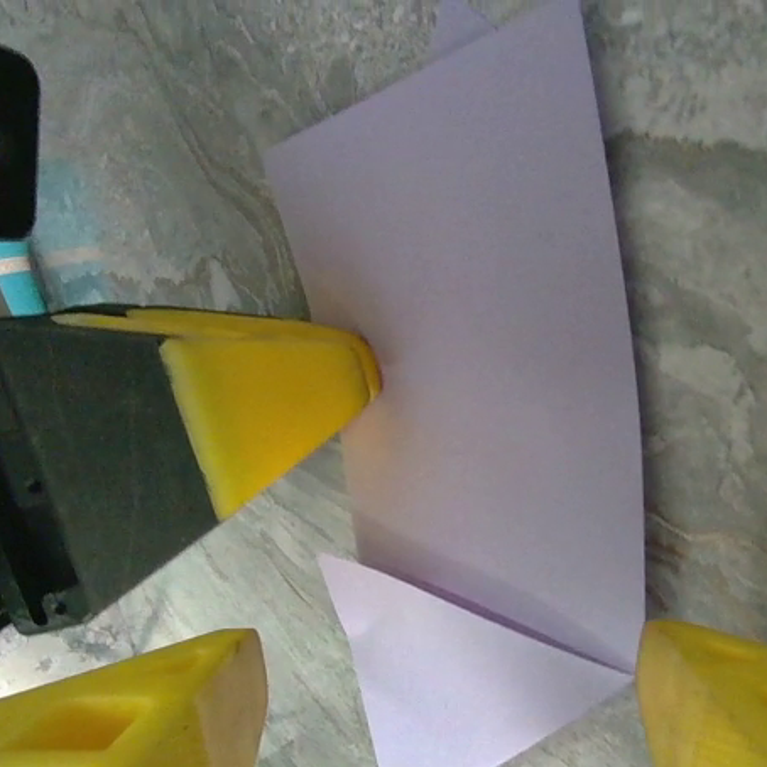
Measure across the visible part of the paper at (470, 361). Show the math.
Actual size: about 14.2 cm
Edges: (419, 73), (539, 739)
Size in the image = sqrt((539 - 419)^2 + (739 - 73)^2) = 677 px
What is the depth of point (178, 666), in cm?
7.9
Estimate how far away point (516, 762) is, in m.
0.164
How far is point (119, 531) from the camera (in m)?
0.127
